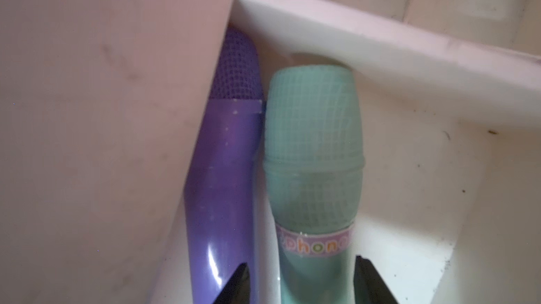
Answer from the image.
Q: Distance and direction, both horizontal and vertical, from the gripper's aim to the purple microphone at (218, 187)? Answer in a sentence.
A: For the TCP to aim directly at the purple microphone at (218, 187), the required in-plane correction is 38 millimeters to the left and 24 millimeters up.
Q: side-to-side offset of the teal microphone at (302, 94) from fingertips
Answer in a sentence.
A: Measured left/right from the fingertips, the teal microphone at (302, 94) sits 1 millimeter to the left.
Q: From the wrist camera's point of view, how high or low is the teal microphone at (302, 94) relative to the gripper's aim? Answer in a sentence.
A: According to the wrist camera, the teal microphone at (302, 94) sits relative to the claw's center line at 61 millimeters up.
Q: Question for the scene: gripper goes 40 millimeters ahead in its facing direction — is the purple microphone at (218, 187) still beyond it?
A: no
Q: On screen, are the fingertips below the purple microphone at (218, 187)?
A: Yes.
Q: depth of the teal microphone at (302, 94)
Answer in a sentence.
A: Measured from the camera, the teal microphone at (302, 94) is 96 millimeters away.
